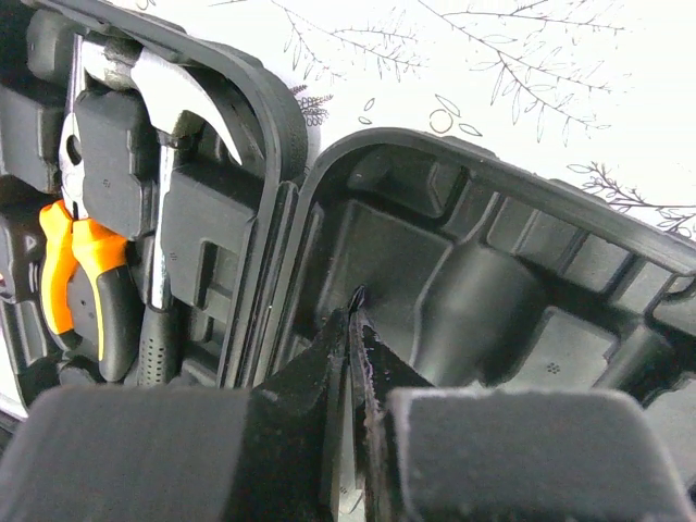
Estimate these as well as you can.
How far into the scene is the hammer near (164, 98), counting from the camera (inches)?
5.7 in
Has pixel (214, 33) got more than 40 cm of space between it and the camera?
No
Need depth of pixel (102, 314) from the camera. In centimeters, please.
19.9 cm
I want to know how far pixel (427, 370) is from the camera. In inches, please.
5.8 in
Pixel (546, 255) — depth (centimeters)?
12.5 cm
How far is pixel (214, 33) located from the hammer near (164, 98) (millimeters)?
31 mm
